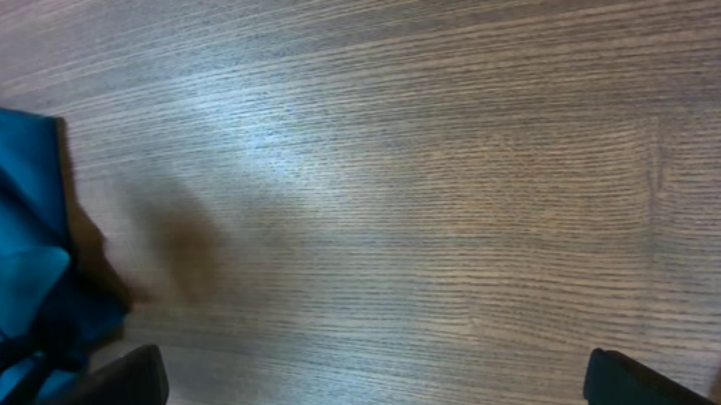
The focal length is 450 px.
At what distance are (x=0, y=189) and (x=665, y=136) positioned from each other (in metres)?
0.391

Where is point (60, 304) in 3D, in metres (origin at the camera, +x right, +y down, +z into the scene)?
(-0.193, 0.066, 0.295)

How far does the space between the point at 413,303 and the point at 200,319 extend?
0.143 meters

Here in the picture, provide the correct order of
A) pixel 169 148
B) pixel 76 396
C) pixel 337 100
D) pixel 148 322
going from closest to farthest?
pixel 76 396 → pixel 337 100 → pixel 169 148 → pixel 148 322

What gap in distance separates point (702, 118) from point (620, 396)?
0.447 ft

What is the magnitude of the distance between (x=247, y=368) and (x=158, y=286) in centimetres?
8.0

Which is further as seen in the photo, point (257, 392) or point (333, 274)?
point (257, 392)

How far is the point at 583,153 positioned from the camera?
0.181 metres

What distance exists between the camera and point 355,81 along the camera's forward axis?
0.713 ft

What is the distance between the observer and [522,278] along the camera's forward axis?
0.200 metres

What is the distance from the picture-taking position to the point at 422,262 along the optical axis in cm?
21.8

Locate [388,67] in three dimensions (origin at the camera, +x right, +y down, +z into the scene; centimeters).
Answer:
(1.4, -6.4, 20.9)

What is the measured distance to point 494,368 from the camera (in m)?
0.212

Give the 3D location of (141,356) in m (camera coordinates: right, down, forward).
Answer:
(-0.042, 0.030, 0.087)

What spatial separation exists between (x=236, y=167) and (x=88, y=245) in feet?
0.467

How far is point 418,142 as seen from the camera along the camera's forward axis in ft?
0.687

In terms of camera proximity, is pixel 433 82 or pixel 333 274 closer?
pixel 433 82

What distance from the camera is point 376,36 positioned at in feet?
0.687

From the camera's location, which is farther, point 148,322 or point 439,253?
point 148,322

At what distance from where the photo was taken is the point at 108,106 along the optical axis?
11.26 inches

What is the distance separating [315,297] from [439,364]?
0.075 m

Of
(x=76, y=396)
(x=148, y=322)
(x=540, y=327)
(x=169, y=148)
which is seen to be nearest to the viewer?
(x=76, y=396)

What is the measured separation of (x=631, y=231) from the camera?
0.586 feet
